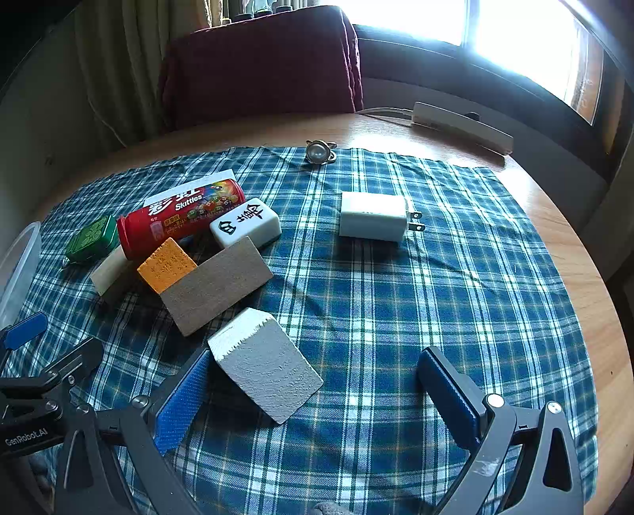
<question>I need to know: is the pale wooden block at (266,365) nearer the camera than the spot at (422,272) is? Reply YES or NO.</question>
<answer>YES.</answer>
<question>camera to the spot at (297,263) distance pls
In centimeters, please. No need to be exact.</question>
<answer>15 cm.</answer>
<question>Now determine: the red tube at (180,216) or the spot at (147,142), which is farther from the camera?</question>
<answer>The spot at (147,142).</answer>
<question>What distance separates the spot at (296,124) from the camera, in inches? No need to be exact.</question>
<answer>13 in.</answer>
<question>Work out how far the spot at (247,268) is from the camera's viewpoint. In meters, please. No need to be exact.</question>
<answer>0.13 m.</answer>
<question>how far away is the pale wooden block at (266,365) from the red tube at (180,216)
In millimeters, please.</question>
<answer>107 mm.</answer>
